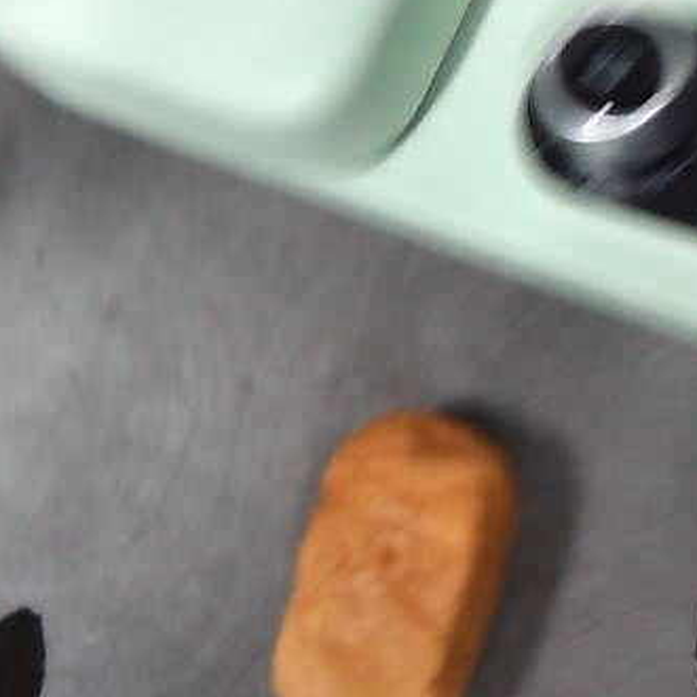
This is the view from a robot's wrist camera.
- How far ahead of the fingertips is the orange-brown potato @ [406, 539], measured along the gripper's pointing direction?
- The approach-axis offset between the TCP and the orange-brown potato @ [406, 539] is 104 millimetres.
- Give the lateral move that would center the gripper on the orange-brown potato @ [406, 539].
- The left/right displacement of the orange-brown potato @ [406, 539] relative to the tool tip is 8 millimetres right.
